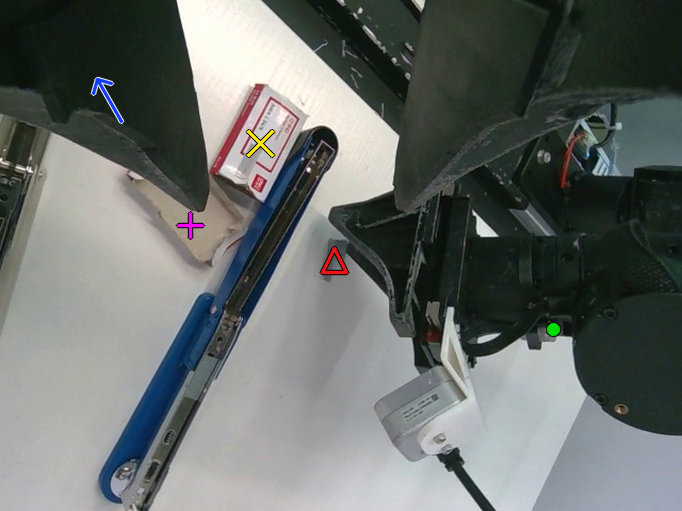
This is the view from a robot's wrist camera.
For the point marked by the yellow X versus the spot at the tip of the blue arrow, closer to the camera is the spot at the tip of the blue arrow.
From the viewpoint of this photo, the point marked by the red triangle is 14 in away.
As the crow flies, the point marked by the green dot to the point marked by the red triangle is 6 in.
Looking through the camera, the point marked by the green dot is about 10 in away.
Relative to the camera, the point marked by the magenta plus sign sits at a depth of 11 in.
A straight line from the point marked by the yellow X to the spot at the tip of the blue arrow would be 9 in long.
